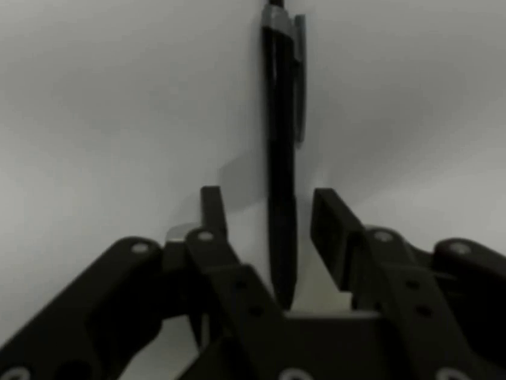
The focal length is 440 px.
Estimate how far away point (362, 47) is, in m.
0.158
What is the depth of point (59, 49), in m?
0.156
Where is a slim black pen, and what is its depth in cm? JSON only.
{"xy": [281, 156], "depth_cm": 16.7}
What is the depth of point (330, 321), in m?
0.095
